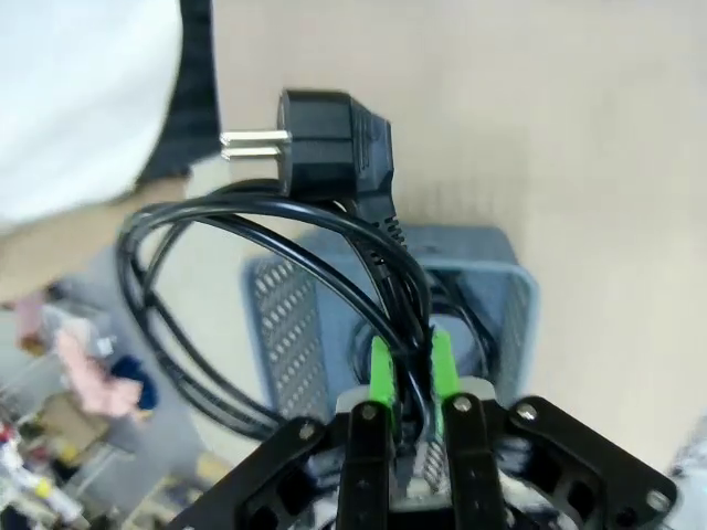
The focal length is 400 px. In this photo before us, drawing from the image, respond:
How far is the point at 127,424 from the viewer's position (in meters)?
2.510

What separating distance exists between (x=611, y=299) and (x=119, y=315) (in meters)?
2.319

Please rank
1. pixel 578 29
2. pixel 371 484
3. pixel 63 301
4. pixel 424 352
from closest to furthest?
pixel 371 484 < pixel 424 352 < pixel 578 29 < pixel 63 301

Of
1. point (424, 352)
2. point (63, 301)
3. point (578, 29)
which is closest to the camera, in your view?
point (424, 352)

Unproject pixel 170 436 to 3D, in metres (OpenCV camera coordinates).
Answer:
(-1.251, 1.124, 2.367)

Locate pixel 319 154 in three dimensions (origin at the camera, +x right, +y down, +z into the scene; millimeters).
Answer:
(-11, -36, 118)

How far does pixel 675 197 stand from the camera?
0.961 feet

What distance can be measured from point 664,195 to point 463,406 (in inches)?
13.65

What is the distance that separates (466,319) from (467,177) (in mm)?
136

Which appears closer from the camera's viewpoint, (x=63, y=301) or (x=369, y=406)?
(x=369, y=406)

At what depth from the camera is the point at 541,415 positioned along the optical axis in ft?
0.314

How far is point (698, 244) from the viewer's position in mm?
299

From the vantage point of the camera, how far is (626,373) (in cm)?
37.4

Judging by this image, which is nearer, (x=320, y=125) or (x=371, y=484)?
(x=371, y=484)

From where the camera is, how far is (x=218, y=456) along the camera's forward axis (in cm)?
228.5

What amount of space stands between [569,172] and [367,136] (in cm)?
27.6

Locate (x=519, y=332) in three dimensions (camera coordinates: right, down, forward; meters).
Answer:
(0.124, 0.047, 0.283)

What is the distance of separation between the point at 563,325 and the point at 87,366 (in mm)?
2296

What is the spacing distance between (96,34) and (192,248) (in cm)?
132.6

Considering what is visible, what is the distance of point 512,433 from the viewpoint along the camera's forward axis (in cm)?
9.6

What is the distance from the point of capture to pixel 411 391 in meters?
0.140

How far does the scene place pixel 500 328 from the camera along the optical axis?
39.2 cm
